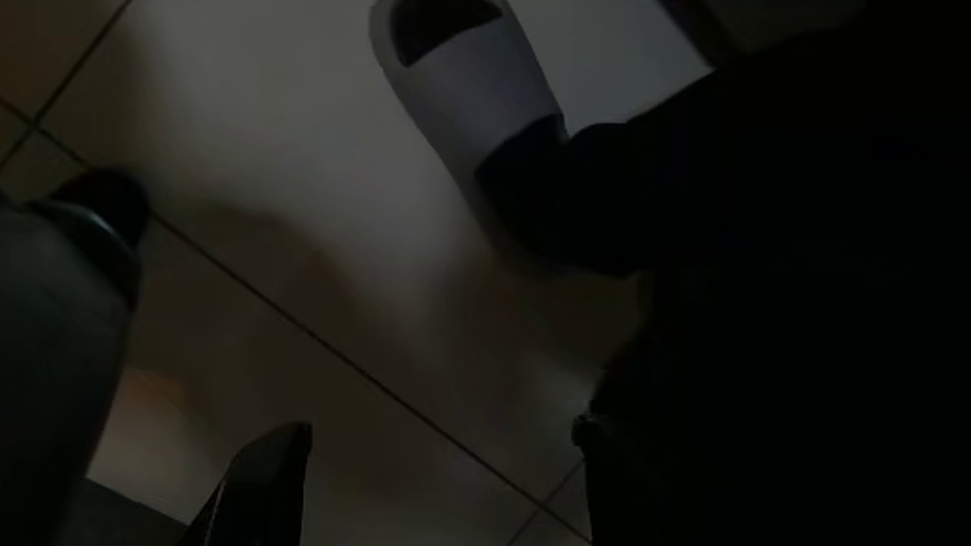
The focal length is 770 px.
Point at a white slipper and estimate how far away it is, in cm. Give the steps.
Position in the image: (467, 86)
Edge pixels: (413, 122), (530, 44)
Size in the image = sqrt((530 - 413)^2 + (122 - 44)^2) = 141 px
Actual size ≈ 9.9 cm
Distance = focal length * actual size / size in the image = 770 * 9.9 / 141 = 54.1 cm
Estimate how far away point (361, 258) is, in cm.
60.5
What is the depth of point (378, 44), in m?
0.558
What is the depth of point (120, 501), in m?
0.616
